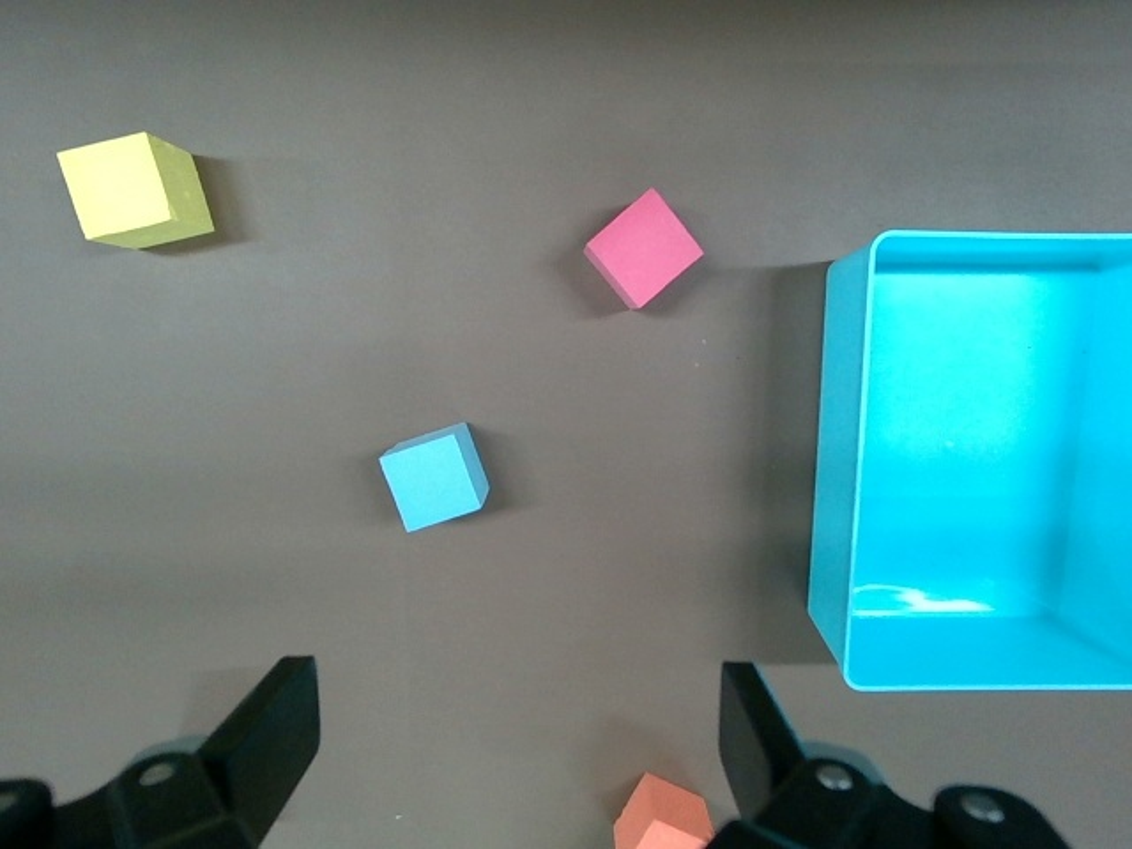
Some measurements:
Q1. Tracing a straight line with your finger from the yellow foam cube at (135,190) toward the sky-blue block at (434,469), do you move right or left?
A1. Right.

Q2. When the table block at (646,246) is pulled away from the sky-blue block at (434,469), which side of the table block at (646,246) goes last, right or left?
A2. Left.

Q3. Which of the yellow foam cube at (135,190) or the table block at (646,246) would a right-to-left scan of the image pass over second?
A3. The yellow foam cube.

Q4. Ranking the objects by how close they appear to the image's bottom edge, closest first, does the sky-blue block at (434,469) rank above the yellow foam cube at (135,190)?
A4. Yes.

